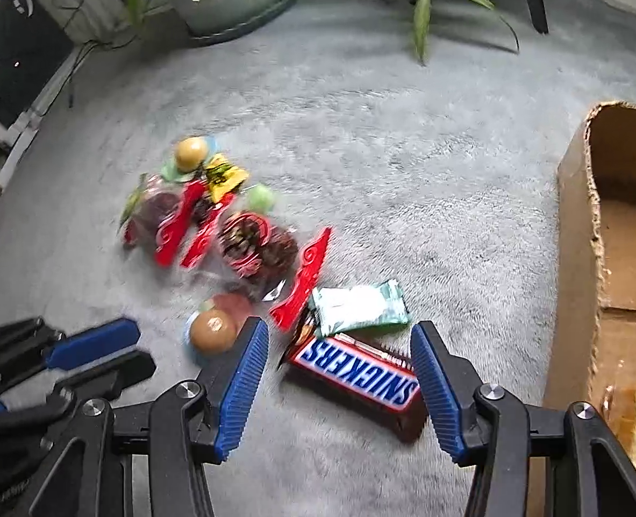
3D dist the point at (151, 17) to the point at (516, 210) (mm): 669
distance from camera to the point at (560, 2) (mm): 201
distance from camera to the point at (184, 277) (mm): 208
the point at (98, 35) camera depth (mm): 504
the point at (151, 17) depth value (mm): 443
